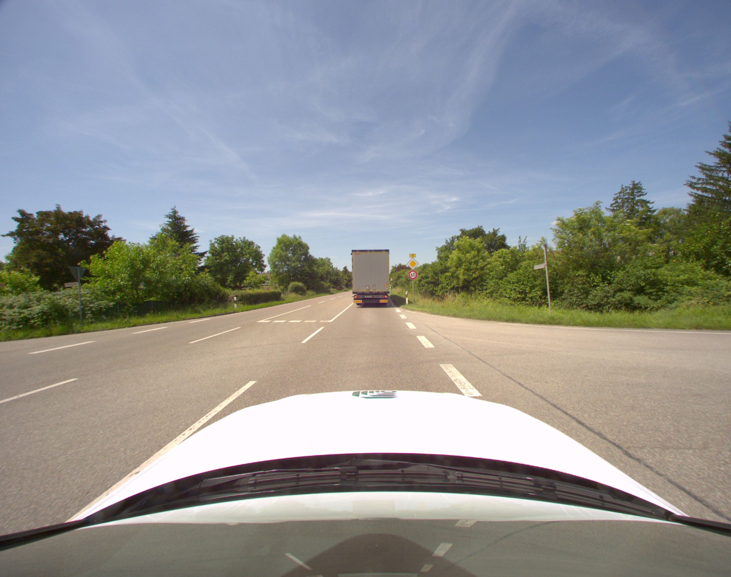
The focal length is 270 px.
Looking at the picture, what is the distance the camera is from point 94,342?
28.3ft

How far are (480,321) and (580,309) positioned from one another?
414 cm

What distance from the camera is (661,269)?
1103 centimetres

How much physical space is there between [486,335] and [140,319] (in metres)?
16.7

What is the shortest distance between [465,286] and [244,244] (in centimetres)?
6346

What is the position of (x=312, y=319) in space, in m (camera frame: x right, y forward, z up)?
(-2.66, 12.52, -1.50)

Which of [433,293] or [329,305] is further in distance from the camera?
[433,293]

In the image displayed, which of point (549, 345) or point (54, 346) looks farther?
point (54, 346)

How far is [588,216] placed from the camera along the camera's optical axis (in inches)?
543

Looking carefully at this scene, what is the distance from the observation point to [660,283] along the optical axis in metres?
11.1

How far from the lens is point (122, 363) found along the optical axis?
562 cm

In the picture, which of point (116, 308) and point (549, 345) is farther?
point (116, 308)

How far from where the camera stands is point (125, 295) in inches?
621

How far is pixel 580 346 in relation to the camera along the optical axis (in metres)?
6.34

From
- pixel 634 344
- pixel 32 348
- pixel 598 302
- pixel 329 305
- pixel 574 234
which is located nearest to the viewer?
pixel 634 344

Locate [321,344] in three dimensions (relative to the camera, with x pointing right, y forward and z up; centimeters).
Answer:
(-128, 722, -151)

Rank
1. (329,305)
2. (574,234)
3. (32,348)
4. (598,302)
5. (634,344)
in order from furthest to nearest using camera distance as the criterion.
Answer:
1. (329,305)
2. (574,234)
3. (598,302)
4. (32,348)
5. (634,344)

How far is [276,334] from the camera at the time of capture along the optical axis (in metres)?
8.92

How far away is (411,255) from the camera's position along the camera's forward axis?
1836 cm

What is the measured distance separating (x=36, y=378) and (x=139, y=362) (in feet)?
4.56

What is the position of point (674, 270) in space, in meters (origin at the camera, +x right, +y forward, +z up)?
(12.47, 11.21, 0.67)

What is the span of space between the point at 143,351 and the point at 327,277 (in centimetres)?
6336

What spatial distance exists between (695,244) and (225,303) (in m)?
30.3
